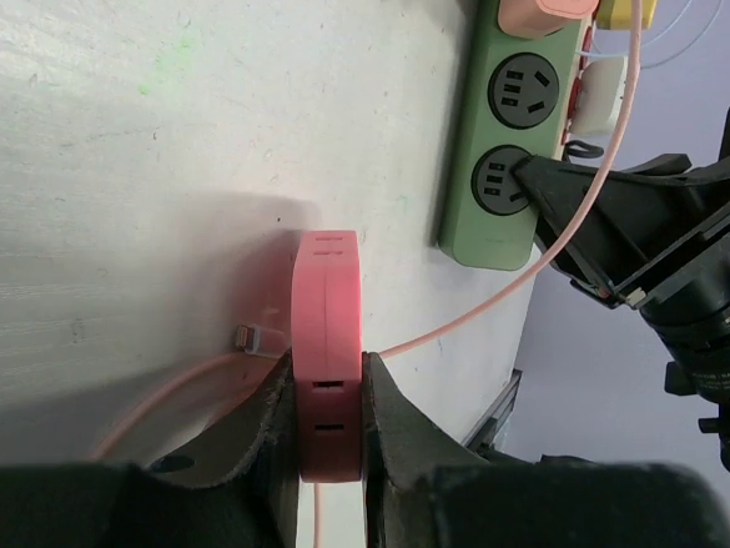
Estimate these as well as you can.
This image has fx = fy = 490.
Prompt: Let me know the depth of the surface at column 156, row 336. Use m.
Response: 0.117 meters.

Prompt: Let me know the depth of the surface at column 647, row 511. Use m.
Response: 0.031 meters.

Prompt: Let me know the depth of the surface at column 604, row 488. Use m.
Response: 0.032 meters.

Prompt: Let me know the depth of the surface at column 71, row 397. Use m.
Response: 0.100 meters.

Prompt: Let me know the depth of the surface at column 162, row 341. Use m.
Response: 0.118 meters.

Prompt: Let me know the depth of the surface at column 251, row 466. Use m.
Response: 0.072 meters.

